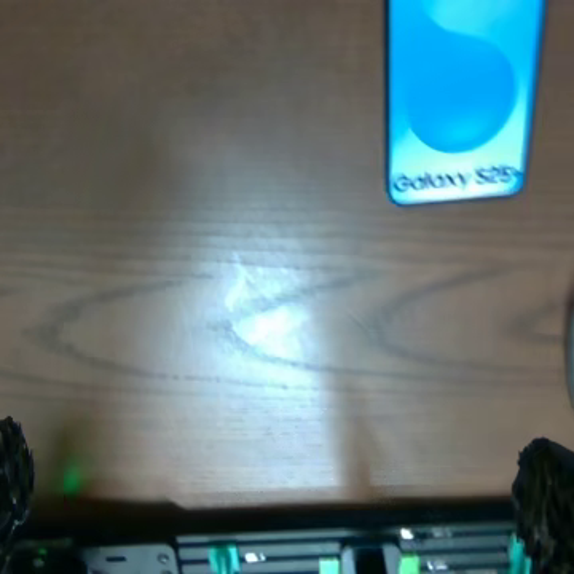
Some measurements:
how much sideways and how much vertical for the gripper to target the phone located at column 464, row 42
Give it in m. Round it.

Right 0.09 m, up 0.07 m

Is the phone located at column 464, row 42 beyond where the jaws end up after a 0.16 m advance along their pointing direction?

Yes

